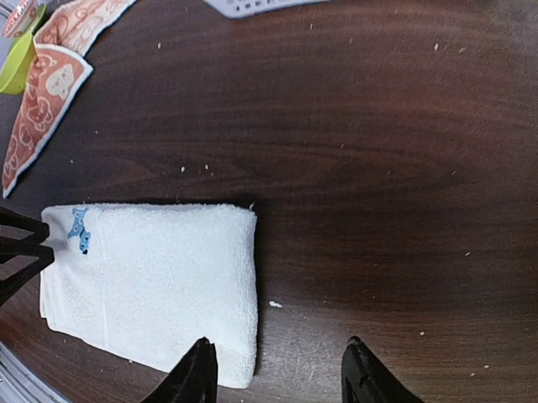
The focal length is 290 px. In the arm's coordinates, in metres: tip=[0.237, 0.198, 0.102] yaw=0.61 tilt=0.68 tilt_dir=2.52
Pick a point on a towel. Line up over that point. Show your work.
Towel: pixel (145, 280)
Spot straight below the gripper: (312, 311)
Offset right in the picture ≈ -0.122 m
Offset up in the picture ≈ 0.017 m
Picture right, in the arm's axes = (cos(yaw), sin(yaw)) = (cos(0.61), sin(0.61)) = (0.820, 0.573)
Picture up, in the arm's axes = (-sin(yaw), cos(yaw)) = (-0.573, 0.820)
Move = offset right × picture right + offset up × picture up = -0.122 × (0.820, 0.573) + 0.017 × (-0.573, 0.820) = (-0.110, -0.056) m
Target = tip + move = (0.237, 0.198) + (-0.110, -0.056) = (0.127, 0.142) m
Distance to move = √((-0.110)² + (-0.056)²) = 0.123 m
Lined up already (within 0.02 m)? 0.123 ≥ 0.02, so no
